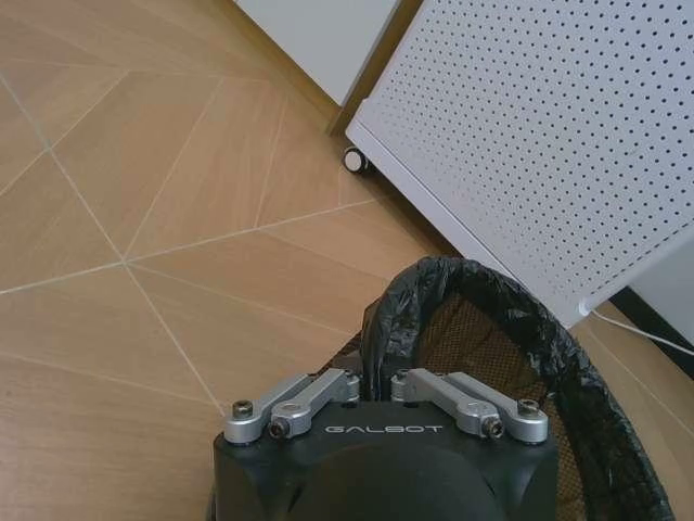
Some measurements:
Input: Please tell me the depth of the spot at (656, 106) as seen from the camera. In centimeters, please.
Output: 54
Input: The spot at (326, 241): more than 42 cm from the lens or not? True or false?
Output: True.
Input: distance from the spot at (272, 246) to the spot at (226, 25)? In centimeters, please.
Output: 72
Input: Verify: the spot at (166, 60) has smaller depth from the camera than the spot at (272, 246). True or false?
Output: False.
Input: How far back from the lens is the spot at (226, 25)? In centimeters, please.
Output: 104
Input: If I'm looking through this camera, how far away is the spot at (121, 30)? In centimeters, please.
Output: 81
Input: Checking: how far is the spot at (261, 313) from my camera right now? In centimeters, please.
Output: 54
